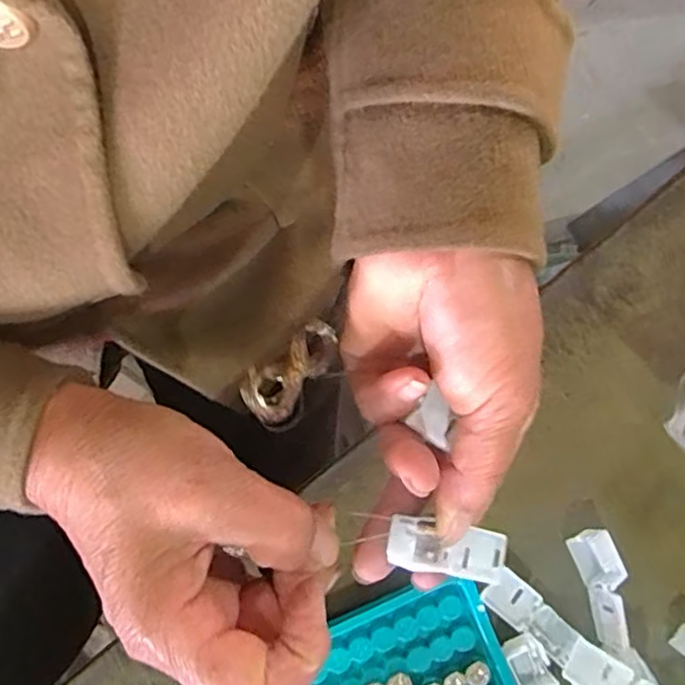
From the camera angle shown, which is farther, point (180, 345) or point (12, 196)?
point (180, 345)

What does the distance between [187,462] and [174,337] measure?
0.191m

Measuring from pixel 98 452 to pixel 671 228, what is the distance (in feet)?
0.969

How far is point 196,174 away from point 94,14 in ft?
0.168

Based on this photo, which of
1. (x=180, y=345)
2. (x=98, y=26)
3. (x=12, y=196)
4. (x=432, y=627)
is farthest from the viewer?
(x=180, y=345)

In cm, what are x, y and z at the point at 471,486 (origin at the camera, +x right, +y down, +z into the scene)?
(4.4, 4.9, 22.9)

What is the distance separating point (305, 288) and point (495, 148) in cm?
23.2

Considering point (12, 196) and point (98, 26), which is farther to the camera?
point (12, 196)

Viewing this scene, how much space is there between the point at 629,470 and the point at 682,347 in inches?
2.65

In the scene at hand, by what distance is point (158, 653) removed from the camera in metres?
0.200

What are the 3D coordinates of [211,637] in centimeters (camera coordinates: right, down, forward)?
(-4.0, 9.0, 20.2)

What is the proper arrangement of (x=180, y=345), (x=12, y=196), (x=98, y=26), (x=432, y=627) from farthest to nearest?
(x=180, y=345) → (x=432, y=627) → (x=12, y=196) → (x=98, y=26)

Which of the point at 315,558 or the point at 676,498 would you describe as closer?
the point at 315,558

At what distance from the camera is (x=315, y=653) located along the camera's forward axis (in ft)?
0.674

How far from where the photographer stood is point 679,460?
1.094 ft

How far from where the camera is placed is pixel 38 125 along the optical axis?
0.656 feet

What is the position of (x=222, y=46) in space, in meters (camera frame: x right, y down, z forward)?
(-0.032, -0.080, 0.180)

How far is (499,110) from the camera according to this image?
0.720 feet

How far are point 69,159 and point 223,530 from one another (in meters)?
0.124

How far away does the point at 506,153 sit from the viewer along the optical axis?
0.219 metres

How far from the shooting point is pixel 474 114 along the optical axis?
0.219 m

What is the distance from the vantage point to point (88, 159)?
0.199 m

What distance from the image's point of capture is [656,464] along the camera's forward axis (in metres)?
0.335
